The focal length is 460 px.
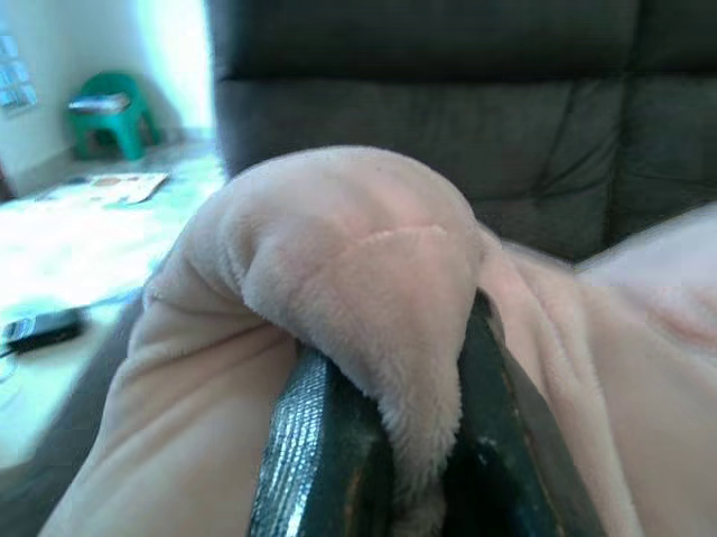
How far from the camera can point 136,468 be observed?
0.099 metres

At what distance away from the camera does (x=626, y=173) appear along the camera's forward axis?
80.6 cm

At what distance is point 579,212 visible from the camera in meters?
0.806

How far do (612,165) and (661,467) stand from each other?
847mm

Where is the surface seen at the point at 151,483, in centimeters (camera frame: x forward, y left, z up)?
(9.6, 4.4, -4.8)

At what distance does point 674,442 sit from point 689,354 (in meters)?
0.024

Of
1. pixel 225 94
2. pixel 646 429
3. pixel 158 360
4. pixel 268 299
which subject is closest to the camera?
pixel 268 299

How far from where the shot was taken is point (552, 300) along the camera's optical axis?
10.8 centimetres

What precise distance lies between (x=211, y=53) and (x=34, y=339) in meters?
0.577

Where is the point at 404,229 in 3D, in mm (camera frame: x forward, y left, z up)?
(64, -7, 5)

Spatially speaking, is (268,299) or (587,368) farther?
(587,368)

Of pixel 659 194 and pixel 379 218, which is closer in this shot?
pixel 379 218

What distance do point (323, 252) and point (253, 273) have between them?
0.50 inches

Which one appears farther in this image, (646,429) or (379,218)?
(646,429)

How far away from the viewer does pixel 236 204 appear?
0.080m

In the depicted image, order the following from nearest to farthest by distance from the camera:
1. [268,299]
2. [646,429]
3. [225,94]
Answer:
[268,299], [646,429], [225,94]

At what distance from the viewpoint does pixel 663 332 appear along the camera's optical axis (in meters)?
0.108

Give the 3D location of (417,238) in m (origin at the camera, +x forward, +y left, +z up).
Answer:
(0.063, -0.008, 0.003)

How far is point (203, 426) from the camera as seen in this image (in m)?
0.105

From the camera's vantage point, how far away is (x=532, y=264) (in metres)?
0.115

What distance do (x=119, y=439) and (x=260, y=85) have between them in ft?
2.376

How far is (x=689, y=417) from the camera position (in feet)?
0.309

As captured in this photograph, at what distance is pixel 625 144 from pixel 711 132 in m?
0.142
